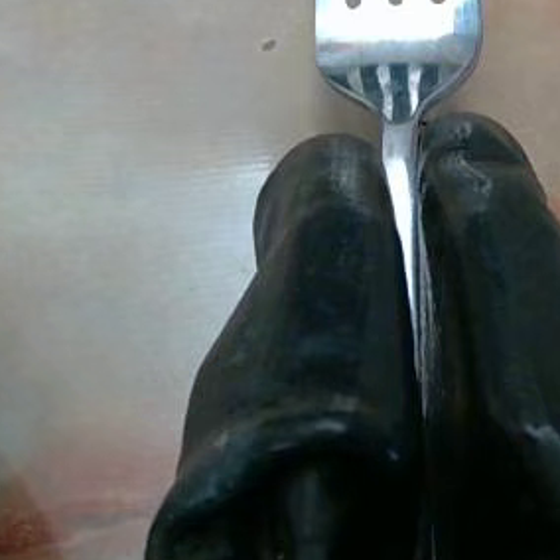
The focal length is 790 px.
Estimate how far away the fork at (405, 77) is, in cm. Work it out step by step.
Actual span ≈ 2.2 cm
Opposite edges: (326, 77), (464, 77)
Apparent span = 464 - 326 = 138 px
Depth = focal length · actual span / apparent span = 790 · 2.2 / 138 = 12.6 cm
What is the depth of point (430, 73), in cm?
12.2
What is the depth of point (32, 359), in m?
0.098
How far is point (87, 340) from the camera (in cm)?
10.0
